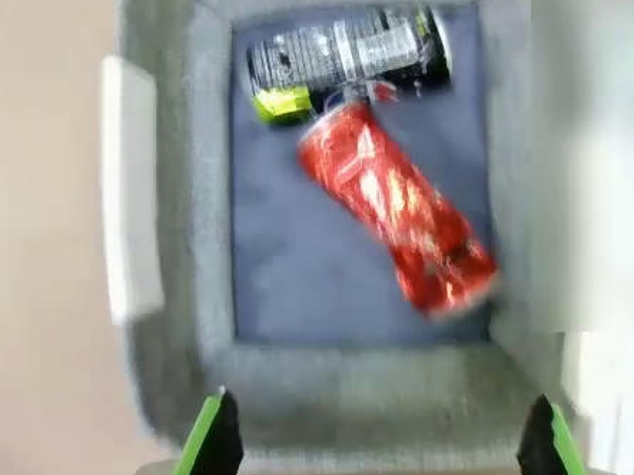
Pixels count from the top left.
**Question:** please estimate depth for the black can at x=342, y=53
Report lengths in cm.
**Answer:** Depth: 27.2 cm.

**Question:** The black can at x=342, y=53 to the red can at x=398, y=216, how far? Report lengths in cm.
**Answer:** Best guess: 9.4 cm.

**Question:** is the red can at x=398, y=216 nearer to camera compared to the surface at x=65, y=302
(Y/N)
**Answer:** Y

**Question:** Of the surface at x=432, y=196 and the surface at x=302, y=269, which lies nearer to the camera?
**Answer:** The surface at x=432, y=196, it seems.

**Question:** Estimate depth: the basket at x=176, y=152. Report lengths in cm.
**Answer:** It's 29.5 cm away.

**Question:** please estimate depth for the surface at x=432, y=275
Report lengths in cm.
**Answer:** Its depth is about 26.4 cm.

